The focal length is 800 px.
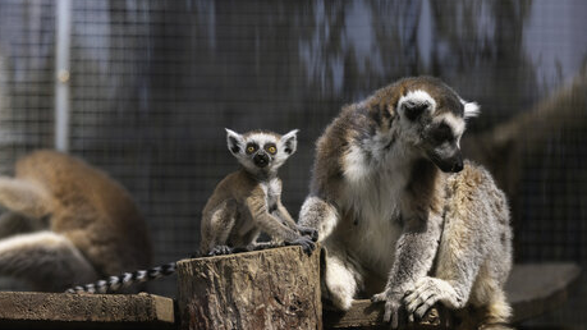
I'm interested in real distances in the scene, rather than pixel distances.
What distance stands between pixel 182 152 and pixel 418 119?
246 centimetres

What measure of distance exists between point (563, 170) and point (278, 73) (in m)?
2.00

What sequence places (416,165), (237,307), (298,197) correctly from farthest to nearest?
(298,197)
(416,165)
(237,307)

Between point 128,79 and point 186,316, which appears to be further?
point 128,79

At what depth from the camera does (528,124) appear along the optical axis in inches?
205

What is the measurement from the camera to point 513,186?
5233mm

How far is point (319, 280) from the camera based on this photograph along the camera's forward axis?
2.75 metres

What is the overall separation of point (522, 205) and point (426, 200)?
7.60ft

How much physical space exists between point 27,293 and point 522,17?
12.6 ft

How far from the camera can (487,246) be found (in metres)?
3.17

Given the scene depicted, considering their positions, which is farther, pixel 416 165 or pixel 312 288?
pixel 416 165

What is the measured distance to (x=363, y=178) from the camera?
316cm

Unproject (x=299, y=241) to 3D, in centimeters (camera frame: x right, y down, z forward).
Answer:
(2, 26, 270)

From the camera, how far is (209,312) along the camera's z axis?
8.35ft

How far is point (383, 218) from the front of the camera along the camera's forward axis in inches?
126

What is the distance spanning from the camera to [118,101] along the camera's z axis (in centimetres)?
534

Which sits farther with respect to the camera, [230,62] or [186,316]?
[230,62]

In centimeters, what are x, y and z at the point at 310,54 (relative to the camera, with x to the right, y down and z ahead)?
(11, -73, 528)

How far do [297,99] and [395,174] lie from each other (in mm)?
2153

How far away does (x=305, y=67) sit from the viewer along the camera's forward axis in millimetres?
5283

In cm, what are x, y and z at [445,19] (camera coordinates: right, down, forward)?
(101, -96, 528)

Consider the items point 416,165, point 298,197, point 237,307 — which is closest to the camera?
point 237,307

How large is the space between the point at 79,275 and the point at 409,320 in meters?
2.92
